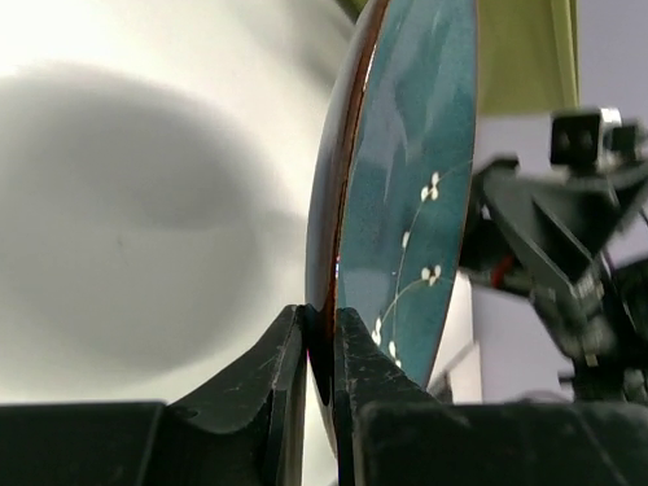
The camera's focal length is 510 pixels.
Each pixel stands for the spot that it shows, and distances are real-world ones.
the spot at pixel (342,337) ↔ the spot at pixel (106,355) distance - 13.1 centimetres
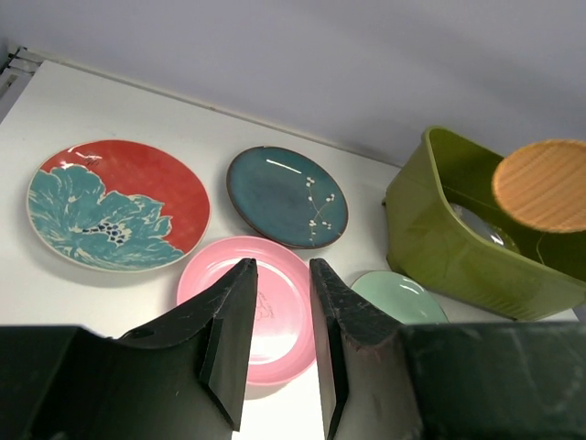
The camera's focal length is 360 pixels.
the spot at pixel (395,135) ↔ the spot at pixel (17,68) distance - 69.2 centimetres
